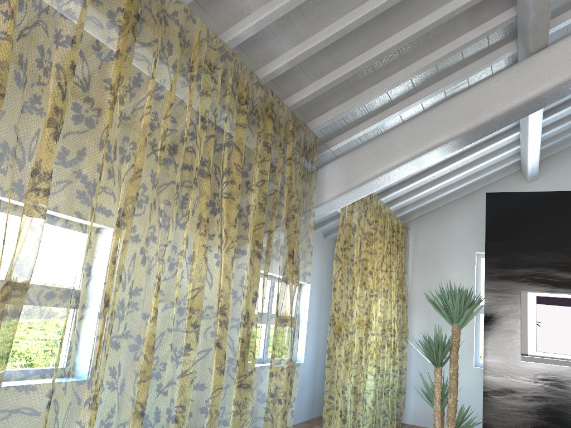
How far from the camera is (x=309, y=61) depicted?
3.27 meters

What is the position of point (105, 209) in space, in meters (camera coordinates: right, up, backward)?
(-2.51, 0.06, -6.92)

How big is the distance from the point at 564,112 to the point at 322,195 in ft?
10.5

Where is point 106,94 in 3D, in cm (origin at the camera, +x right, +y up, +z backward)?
(-258, 172, -711)

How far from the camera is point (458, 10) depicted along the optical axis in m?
3.19

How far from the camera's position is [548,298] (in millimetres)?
4510

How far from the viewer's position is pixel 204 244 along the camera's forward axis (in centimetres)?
1177

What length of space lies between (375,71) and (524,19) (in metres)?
1.02

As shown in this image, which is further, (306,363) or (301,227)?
(301,227)

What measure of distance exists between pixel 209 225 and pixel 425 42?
499 centimetres

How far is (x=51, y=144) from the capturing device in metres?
10.7

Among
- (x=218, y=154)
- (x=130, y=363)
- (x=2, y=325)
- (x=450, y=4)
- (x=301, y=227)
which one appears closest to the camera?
(x=450, y=4)

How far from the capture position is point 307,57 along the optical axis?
313 cm

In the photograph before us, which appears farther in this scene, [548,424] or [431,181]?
[431,181]

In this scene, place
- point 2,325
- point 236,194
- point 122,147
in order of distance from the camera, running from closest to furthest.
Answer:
point 122,147
point 236,194
point 2,325

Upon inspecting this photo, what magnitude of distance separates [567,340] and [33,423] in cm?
584

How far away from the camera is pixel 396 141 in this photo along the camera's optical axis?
384 cm

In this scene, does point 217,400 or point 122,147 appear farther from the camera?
point 217,400

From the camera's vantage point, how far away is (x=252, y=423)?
6.99 meters

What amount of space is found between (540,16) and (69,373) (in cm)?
520

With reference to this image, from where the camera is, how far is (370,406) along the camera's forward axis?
49.7ft

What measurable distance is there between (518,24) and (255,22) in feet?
6.48

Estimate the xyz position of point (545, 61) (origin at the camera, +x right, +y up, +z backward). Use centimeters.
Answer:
(184, 108, -350)
